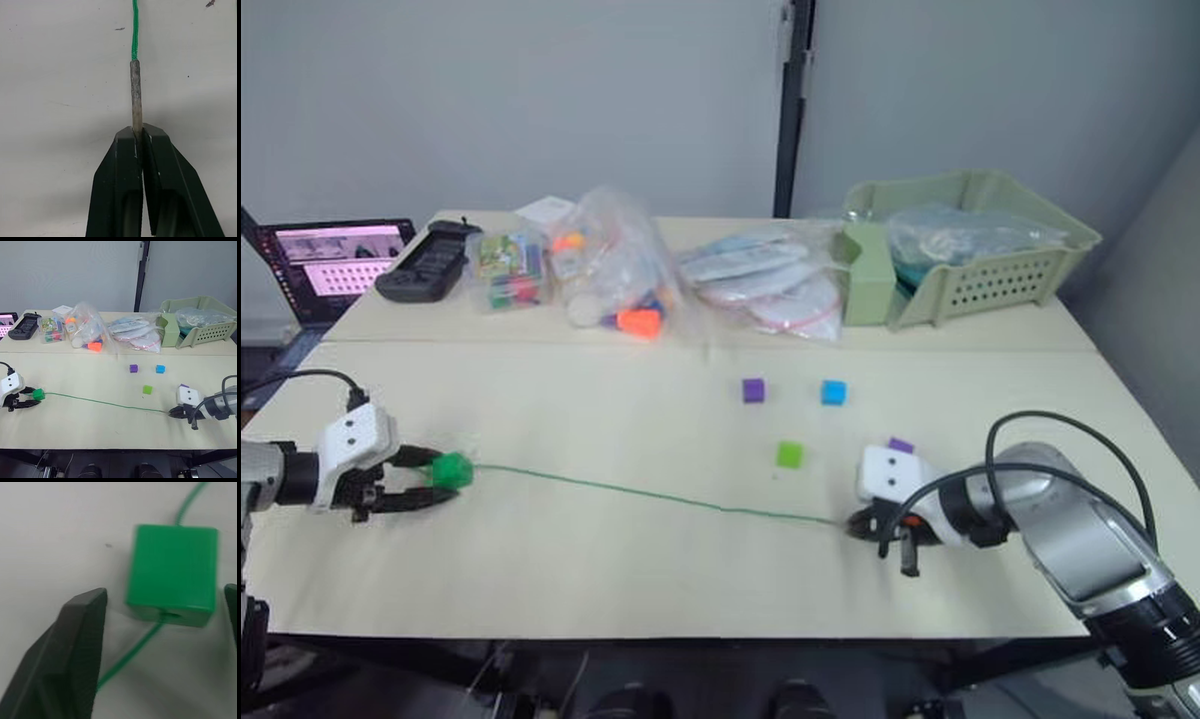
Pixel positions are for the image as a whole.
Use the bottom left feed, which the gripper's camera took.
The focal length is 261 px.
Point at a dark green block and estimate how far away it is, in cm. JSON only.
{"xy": [174, 573], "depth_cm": 8.5}
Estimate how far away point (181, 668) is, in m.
0.095
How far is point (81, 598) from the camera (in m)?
0.082
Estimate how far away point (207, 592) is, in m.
0.082
